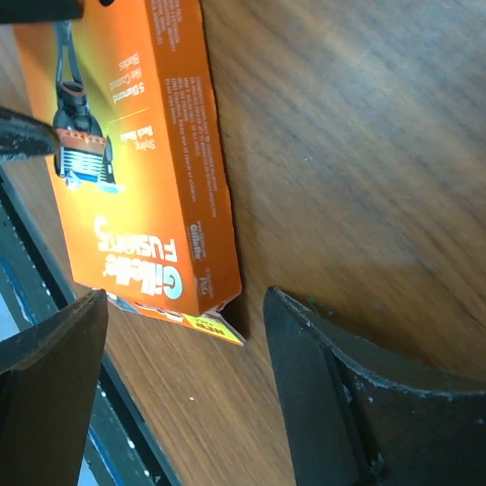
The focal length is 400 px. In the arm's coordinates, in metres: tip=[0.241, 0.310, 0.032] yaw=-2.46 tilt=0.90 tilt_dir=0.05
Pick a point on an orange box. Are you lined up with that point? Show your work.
Orange box: pixel (116, 76)
Where the gripper would land, going straight down: (186, 296)
Error right in the picture ≈ -0.035 m
Error up in the picture ≈ 0.077 m
Picture right, in the arm's axes = (cos(yaw), sin(yaw)) = (cos(-2.46), sin(-2.46)) = (-0.777, -0.630)
Picture up, in the arm's axes = (-sin(yaw), cos(yaw)) = (0.630, -0.777)
Move = error right × picture right + error up × picture up = -0.035 × (-0.777, -0.630) + 0.077 × (0.630, -0.777) = (0.076, -0.038) m
Goal = tip + move = (0.241, 0.310) + (0.076, -0.038) = (0.317, 0.272) m
Length of the move = √(0.076² + (-0.038)²) = 0.085 m
Lined up (within 0.02 m)? 0.085 ≥ 0.02, so no
